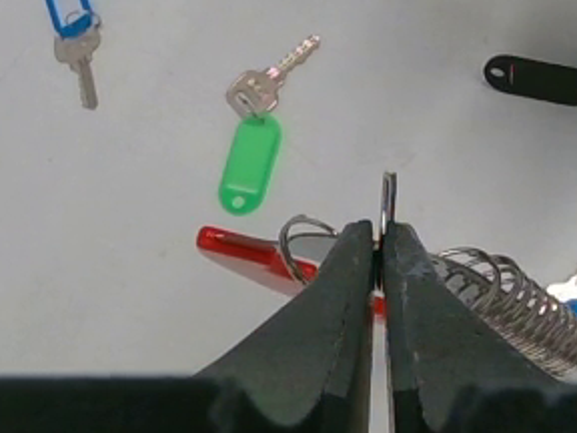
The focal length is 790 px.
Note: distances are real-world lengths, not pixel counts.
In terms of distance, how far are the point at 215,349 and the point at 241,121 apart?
0.346 ft

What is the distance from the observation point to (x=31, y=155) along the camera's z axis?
40.8cm

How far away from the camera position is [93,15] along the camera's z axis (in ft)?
1.378

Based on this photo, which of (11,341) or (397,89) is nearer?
(397,89)

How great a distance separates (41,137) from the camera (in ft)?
1.343

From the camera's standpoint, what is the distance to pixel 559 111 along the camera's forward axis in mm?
329

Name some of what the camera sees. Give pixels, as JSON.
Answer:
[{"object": "keyring", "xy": [515, 299]}]

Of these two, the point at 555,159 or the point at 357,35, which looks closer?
the point at 555,159

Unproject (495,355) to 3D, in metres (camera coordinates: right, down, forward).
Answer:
(0.022, 0.015, 0.084)

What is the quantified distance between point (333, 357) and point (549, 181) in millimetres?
261

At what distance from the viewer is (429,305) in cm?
10.1

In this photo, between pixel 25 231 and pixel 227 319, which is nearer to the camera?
pixel 227 319

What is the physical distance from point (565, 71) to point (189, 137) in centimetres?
17.8

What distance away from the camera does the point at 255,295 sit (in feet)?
1.149

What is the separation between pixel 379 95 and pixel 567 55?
0.087 metres

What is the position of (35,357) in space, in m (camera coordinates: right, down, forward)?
(-0.112, 0.062, 0.375)

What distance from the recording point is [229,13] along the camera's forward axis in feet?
1.304

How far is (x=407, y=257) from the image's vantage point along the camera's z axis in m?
0.122
